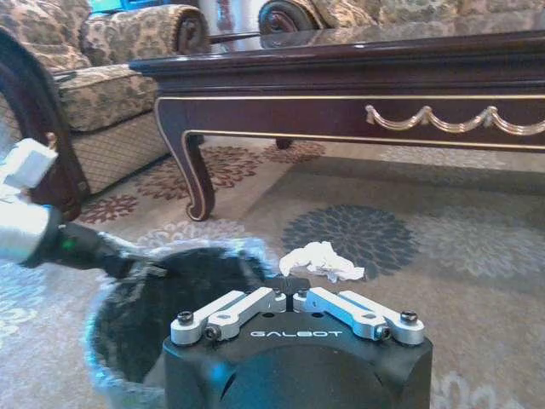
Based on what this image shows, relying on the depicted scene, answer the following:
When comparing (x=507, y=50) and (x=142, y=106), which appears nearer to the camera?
(x=507, y=50)

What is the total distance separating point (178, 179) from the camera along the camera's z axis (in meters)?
1.45

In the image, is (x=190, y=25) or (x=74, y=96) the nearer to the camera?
(x=74, y=96)

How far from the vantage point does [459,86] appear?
2.008 feet

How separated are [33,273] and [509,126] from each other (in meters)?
1.22

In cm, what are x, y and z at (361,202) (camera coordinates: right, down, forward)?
(31.4, -1.5, 112.1)

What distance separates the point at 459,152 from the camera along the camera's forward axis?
1.40 m

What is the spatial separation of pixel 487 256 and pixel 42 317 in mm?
1104

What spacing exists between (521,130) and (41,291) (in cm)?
116.5

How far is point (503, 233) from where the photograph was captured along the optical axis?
0.89 metres

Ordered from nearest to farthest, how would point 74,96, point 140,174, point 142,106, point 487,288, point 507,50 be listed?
point 507,50 < point 487,288 < point 74,96 < point 142,106 < point 140,174

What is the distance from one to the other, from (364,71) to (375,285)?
1.557ft

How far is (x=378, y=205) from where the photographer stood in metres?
1.09

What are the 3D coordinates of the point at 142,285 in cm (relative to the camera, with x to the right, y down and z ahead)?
(-15.8, 10.0, 41.9)

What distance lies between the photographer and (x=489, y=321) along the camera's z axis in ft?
2.16

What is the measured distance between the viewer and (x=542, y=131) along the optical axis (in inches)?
23.38

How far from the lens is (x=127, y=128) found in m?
1.38

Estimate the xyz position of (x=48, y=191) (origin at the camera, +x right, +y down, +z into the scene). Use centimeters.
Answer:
(-74.3, -5.2, 112.2)

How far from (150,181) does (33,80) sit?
558mm

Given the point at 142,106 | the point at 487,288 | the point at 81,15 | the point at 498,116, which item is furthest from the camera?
the point at 81,15

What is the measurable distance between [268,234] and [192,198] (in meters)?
0.28

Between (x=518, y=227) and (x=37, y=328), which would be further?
(x=518, y=227)

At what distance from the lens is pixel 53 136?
1096 mm
